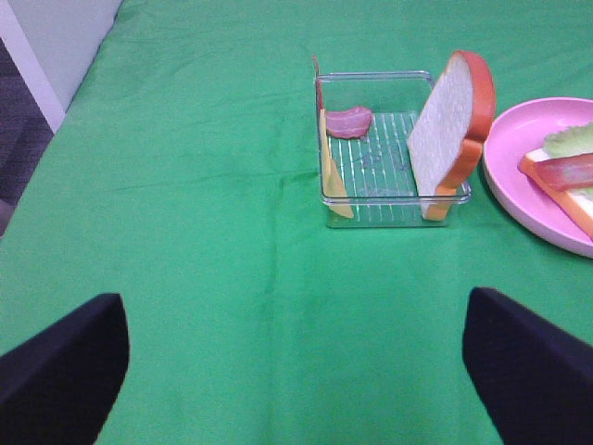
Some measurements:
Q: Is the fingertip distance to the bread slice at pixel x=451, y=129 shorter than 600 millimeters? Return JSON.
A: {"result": true}
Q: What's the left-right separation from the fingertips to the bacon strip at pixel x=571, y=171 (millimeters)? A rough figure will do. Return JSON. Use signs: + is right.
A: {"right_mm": 268}
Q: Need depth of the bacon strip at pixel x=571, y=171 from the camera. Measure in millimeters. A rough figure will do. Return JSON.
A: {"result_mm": 439}
